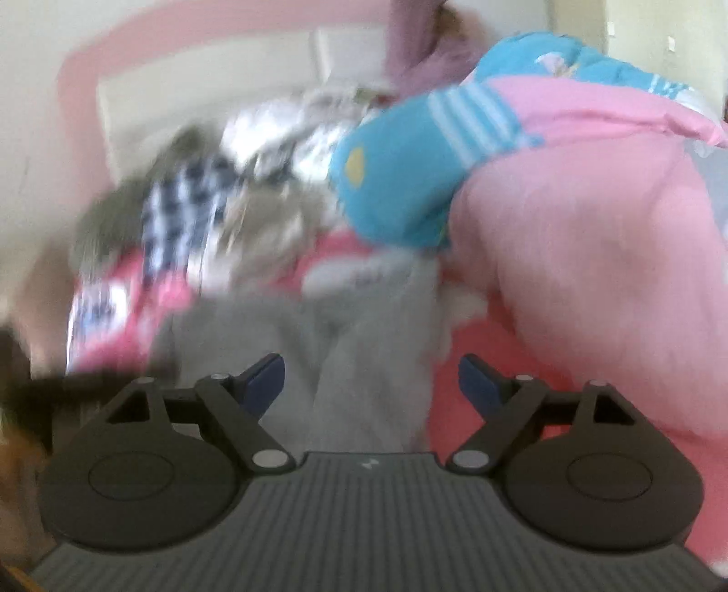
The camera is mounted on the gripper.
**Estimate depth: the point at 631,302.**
Approximately 0.195 meters

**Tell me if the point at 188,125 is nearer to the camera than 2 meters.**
Yep

